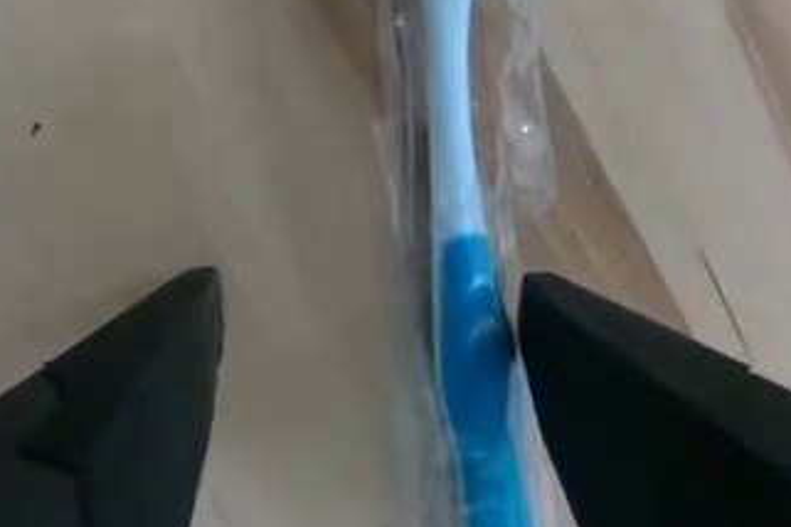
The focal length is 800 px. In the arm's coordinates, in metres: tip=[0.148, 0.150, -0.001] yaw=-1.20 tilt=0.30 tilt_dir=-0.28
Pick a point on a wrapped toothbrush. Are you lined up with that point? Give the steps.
Wrapped toothbrush: at (462, 181)
Spot straight below the gripper: (370, 299)
Offset right in the image ≈ 0.011 m
Offset up in the image ≈ 0.017 m
Image right, in the arm's axes = (cos(yaw), sin(yaw)) = (cos(-1.20), sin(-1.20)) = (0.362, -0.932)
Image up, in the arm's axes = (-sin(yaw), cos(yaw)) = (0.932, 0.362)
Move = offset right × image right + offset up × image up = 0.011 × (0.362, -0.932) + 0.017 × (0.932, 0.362) = (0.020, -0.004) m
Goal = tip + move = (0.148, 0.150) + (0.020, -0.004) = (0.168, 0.146) m
Distance to move = √(0.020² + (-0.004)²) = 0.02040 m
Lined up (within 0.02 m)? 0.02040 ≥ 0.02, so no
